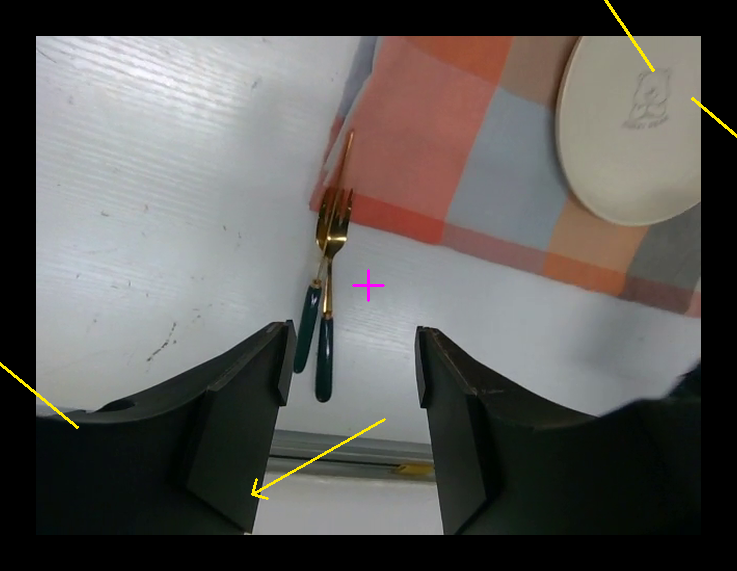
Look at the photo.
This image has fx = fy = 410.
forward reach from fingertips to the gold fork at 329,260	139mm.
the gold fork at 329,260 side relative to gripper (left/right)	Left.
